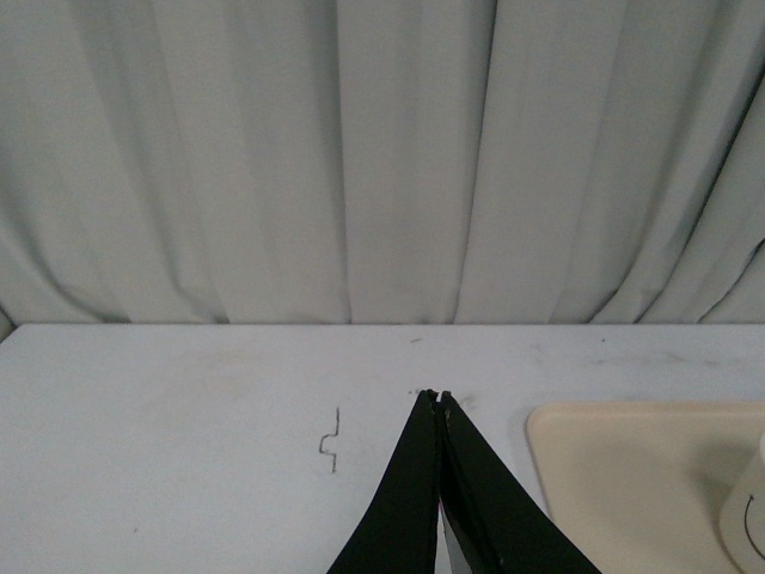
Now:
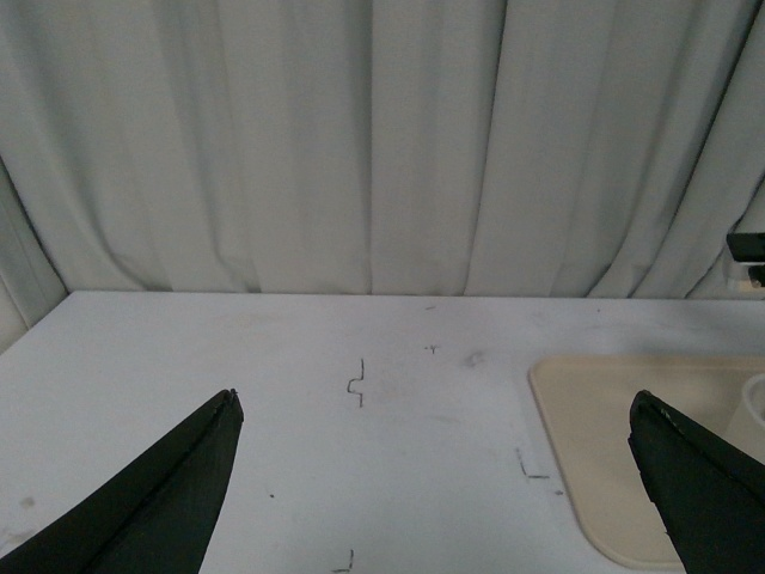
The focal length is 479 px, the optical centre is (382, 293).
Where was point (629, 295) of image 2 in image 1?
[637, 320]
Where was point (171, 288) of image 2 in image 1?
[129, 320]
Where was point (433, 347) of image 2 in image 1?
[418, 391]
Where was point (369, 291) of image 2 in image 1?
[349, 320]
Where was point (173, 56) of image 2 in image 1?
[102, 66]
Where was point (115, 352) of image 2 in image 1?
[59, 401]
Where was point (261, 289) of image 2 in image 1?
[229, 320]
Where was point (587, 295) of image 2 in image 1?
[590, 321]
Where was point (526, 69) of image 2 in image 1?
[522, 77]
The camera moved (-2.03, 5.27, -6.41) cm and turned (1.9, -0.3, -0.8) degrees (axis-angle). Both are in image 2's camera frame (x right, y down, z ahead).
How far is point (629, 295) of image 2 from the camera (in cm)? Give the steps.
Match in image 1: (637, 320)
Lens distortion: small
Corrected for the turn = (637, 320) rotated by (-1.9, 0.3, 0.8) degrees = (640, 340)
Parallax in y = 340 - 295 = 45 px
Pixels from centre = 340 - 293 = 47 px
Depth = (focal length × move down - pixels from centre × move ahead) / parallax = (479 × 5.27 - 47 × (-6.41)) / 45 = (2524.33 - (-301.27)) / 45 = 2825.6 / 45 = 62.8 cm
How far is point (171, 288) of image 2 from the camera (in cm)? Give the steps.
Match in image 1: (129, 320)
Lens distortion: small
Corrected for the turn = (129, 320) rotated by (-1.9, 0.3, 0.8) degrees = (131, 332)
Parallax in y = 332 - 288 = 44 px
Pixels from centre = 332 - 293 = 39 px
Depth = (focal length × move down - pixels from centre × move ahead) / parallax = (479 × 5.27 - 39 × (-6.41)) / 44 = (2524.33 - (-249.99)) / 44 = 2774.32 / 44 = 63.1 cm
